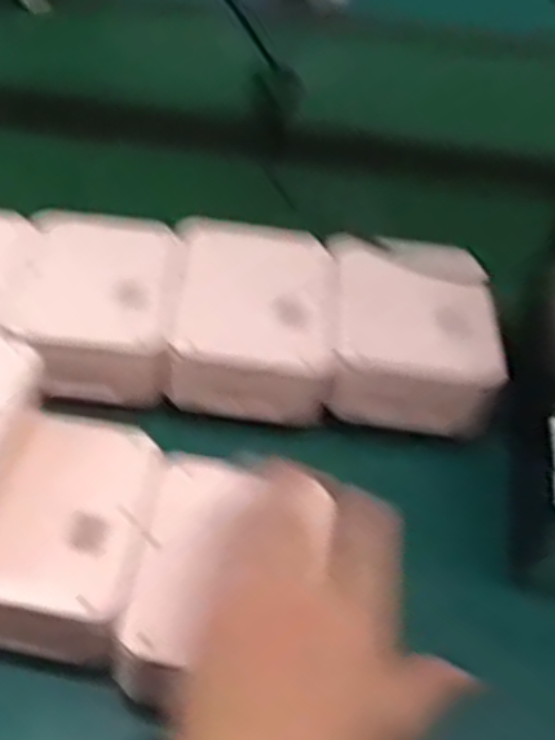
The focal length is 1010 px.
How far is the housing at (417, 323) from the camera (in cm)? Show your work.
Endpoints: (417, 242), (417, 433)
True span ≈ 12.2 cm
Span in pixels = 433 − 242 = 191 px
Depth = focal length × true span / span in pixels = 1010 × 12.2 / 191 = 64.5 cm
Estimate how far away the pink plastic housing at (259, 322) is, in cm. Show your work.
Endpoints: (249, 225), (250, 421)
True span ≈ 12.6 cm
Span in pixels = √((250 − 249)² + (421 − 225)²) = 196 px
Depth = focal length × true span / span in pixels = 1010 × 12.6 / 196 = 64.9 cm
